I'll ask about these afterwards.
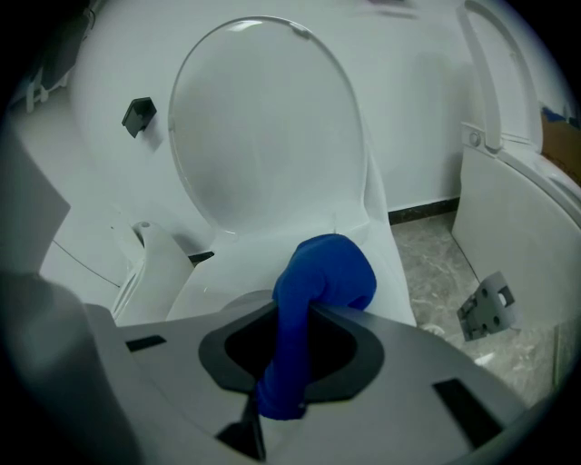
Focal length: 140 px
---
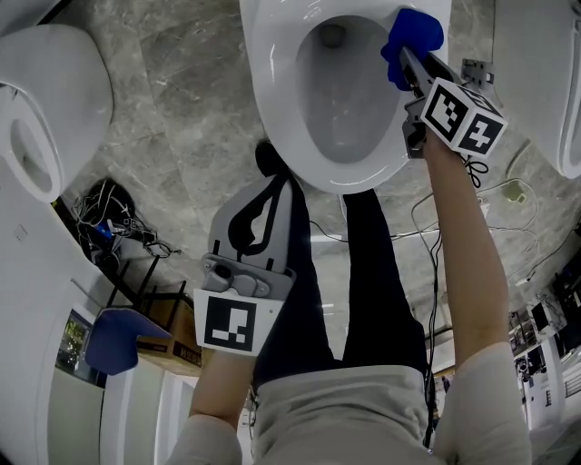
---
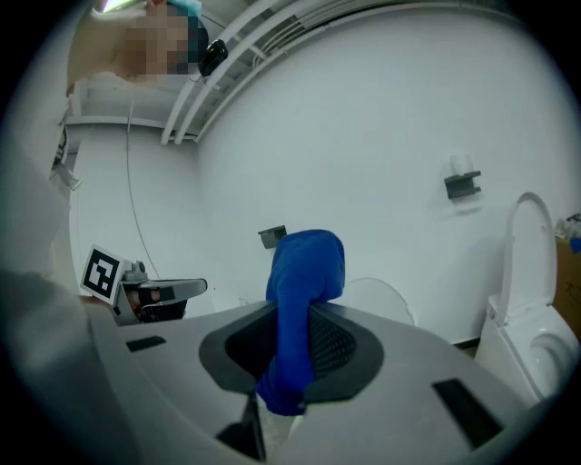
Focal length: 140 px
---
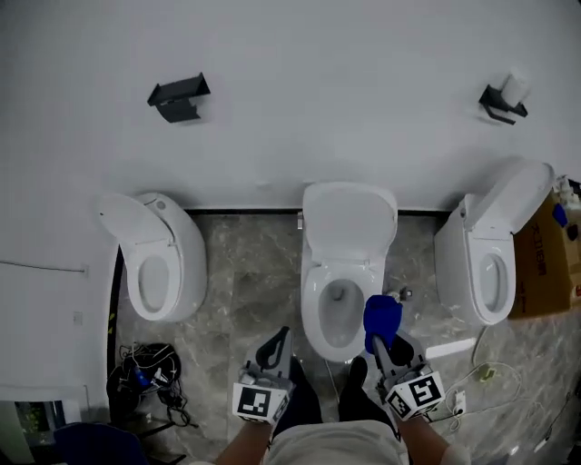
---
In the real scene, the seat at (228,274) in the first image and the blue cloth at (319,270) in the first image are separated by 17.6 cm, point to point.
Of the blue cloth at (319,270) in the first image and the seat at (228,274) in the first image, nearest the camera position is the blue cloth.
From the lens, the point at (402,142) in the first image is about 38.6 cm away.
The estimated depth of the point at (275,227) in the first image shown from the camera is 25.4 cm.
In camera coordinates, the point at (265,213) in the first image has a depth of 24.7 cm.
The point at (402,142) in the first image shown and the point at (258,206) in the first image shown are 58.9 cm apart.
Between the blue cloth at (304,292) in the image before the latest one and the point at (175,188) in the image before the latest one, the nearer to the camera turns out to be the blue cloth at (304,292) in the image before the latest one.
